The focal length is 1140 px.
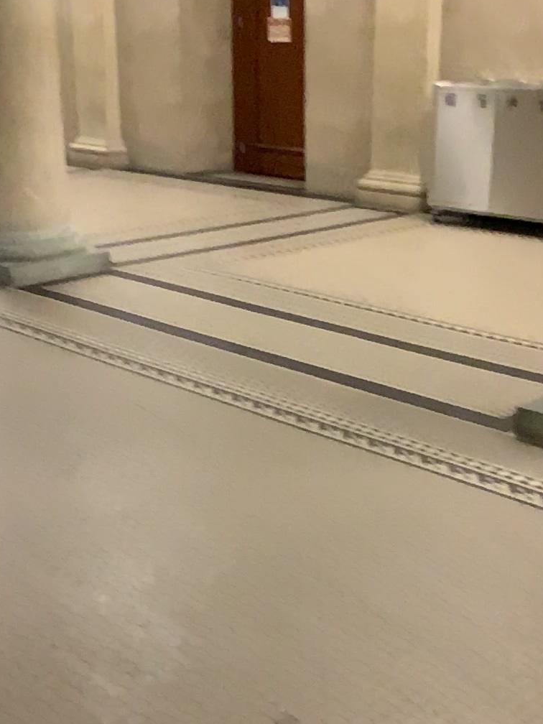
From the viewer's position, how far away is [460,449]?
416 centimetres

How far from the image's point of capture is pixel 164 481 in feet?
12.6

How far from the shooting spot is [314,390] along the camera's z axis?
4.80 m

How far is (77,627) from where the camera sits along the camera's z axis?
290 centimetres

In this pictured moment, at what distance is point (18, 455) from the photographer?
13.3 feet

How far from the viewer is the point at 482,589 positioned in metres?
3.09

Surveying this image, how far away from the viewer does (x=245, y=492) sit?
12.3 ft

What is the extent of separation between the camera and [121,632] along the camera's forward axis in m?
2.87

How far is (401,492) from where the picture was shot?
3.76 m
